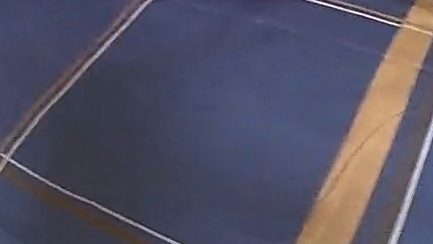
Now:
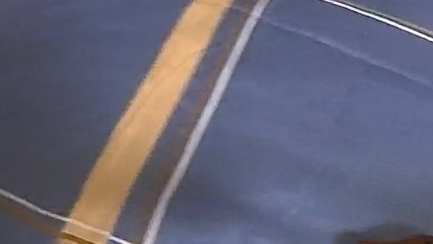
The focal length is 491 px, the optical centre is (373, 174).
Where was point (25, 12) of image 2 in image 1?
[200, 60]
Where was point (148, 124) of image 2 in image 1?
[355, 188]
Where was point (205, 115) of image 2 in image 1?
[413, 181]
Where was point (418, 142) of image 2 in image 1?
out of view
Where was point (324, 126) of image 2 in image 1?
out of view
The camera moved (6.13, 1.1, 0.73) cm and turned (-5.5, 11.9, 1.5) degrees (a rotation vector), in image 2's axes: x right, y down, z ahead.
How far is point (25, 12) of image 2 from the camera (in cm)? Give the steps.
In image 1: (200, 60)
Lens distortion: too large to triangulate
Depth by eye ≈ 26.4 cm
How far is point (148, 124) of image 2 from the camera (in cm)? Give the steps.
In image 1: (355, 188)
Lens distortion: too large to triangulate
Depth by eye ≈ 25.4 cm
